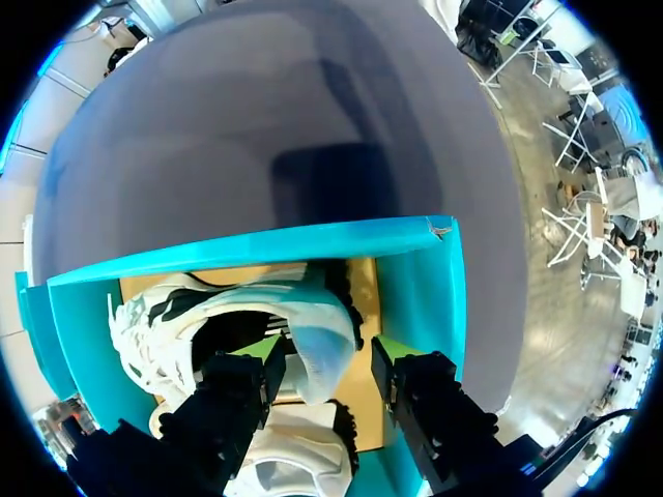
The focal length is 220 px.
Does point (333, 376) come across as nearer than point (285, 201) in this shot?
Yes

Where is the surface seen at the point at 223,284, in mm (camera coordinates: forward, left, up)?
(213, 113, -32)

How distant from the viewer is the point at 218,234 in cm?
21.6

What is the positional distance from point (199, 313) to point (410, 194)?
0.22 metres

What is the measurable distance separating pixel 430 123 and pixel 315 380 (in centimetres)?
28.6

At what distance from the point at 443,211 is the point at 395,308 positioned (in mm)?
129

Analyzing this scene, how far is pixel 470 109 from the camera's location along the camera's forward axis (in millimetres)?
216

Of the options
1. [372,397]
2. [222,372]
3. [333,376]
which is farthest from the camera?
[372,397]

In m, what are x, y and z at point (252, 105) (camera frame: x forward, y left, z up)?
(0.214, 0.096, 0.185)

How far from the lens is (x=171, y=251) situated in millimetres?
76

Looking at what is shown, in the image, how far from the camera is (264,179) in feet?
0.71

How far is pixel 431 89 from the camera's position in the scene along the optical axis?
8.46 inches

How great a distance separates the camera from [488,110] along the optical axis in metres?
0.22

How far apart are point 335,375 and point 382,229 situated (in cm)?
7.2

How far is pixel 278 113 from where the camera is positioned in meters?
0.21

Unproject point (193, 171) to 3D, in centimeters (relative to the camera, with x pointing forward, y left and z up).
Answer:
(21.5, 16.5, 10.0)

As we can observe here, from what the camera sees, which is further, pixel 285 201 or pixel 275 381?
pixel 285 201

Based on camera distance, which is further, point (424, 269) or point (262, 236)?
point (424, 269)

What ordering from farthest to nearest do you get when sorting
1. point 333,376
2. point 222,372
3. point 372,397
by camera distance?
point 372,397
point 333,376
point 222,372

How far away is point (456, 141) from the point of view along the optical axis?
216 mm

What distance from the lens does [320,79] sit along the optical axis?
21.4 centimetres

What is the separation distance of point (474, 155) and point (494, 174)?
0.04 m

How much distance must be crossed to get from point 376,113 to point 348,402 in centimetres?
34.0
